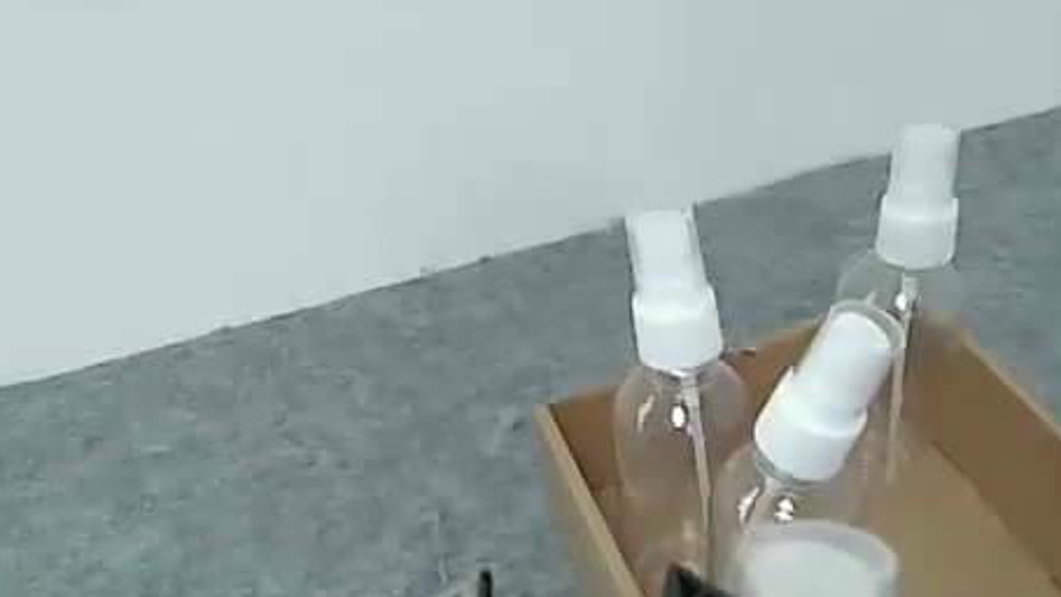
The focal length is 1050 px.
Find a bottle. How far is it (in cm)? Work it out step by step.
Location: (682, 404)
Edges: (614, 408), (747, 408)
Span in pixels = 747 - 614 = 133 px
Real span: about 3.6 cm
Distance from the camera = focal length * real span / span in pixels = 1050 * 3.6 / 133 = 28.4 cm
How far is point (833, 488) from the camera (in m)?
0.25
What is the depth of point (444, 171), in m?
0.44
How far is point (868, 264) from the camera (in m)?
0.31
